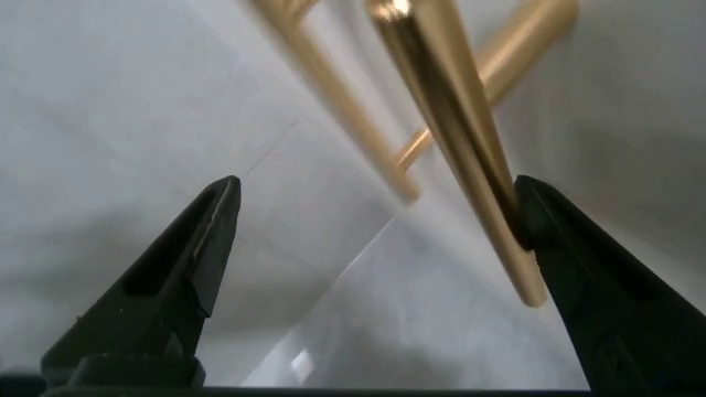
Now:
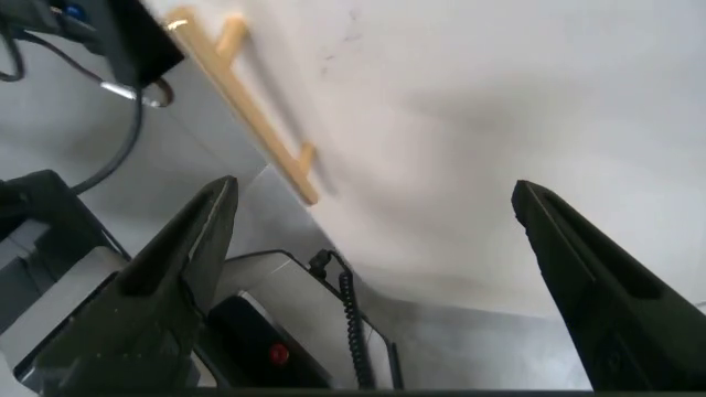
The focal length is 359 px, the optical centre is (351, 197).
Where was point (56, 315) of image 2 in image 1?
out of view
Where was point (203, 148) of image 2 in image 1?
[286, 254]
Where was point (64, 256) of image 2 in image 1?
out of view
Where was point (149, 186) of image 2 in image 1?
[232, 299]
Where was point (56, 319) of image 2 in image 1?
out of view
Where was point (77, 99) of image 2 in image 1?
[151, 235]
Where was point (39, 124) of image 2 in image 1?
[117, 265]
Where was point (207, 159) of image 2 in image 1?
[292, 263]
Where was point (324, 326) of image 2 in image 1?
out of view
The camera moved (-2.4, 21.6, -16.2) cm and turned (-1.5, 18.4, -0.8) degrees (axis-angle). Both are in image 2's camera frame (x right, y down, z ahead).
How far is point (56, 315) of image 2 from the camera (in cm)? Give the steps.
Match in image 1: out of view, so can't triangulate
Depth by eye ≈ 37.0 cm
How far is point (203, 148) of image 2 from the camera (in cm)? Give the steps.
Match in image 1: (286, 254)
Lens distortion: small
Corrected for the turn = (286, 254) rotated by (1.5, -18.4, 0.8) degrees = (154, 249)
Parallax in y = 249 - 148 = 101 px
Pixels from centre = 249 - 197 = 52 px
Depth = (focal length × move down - pixels from centre × move ahead) / parallax = (359 × 21.6 - 52 × (-16.2)) / 101 = (7754.4 - (-842.4)) / 101 = 8596.8 / 101 = 85.1 cm
